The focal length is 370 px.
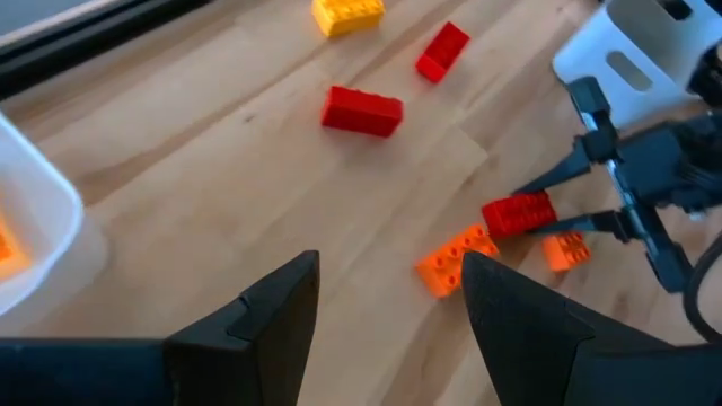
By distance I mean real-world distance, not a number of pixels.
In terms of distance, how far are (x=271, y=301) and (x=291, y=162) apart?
0.757ft

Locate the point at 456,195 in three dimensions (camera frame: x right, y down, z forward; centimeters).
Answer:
(8.4, -1.0, 33.3)

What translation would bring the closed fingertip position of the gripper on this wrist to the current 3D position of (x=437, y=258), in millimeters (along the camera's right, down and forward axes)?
(46, 21, 172)

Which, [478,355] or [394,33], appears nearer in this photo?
[478,355]

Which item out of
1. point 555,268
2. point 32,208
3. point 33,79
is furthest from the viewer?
point 555,268

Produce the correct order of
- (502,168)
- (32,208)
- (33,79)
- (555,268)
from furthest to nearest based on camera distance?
(502,168) → (555,268) → (33,79) → (32,208)

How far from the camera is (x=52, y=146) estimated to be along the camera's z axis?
0.794 ft

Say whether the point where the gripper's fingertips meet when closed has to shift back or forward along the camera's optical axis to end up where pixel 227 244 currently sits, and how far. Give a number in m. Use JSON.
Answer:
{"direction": "forward", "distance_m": 0.147}

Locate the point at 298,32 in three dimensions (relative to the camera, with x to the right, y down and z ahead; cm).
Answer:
(-6.1, -16.2, 33.7)

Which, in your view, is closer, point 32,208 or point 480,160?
point 32,208

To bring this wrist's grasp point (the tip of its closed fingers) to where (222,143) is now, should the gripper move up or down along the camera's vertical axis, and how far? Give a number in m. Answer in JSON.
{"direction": "up", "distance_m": 0.067}

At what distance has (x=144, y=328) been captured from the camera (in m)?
0.225

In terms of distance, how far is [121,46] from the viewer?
0.919ft

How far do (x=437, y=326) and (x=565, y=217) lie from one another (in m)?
0.188

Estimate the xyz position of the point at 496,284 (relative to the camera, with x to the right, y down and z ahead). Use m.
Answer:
(0.032, 0.019, 0.087)

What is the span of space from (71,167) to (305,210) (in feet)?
0.520

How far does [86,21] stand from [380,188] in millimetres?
252

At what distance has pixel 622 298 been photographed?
1.169 ft

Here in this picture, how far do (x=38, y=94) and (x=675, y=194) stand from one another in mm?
453

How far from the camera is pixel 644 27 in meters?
0.482

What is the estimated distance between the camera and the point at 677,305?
0.376m

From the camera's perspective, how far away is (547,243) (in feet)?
1.113

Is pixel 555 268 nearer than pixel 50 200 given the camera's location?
No

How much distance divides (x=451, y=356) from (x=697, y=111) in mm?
536

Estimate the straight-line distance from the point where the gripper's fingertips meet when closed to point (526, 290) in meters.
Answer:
0.039

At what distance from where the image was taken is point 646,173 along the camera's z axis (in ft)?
0.861

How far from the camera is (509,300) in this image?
8.1 cm
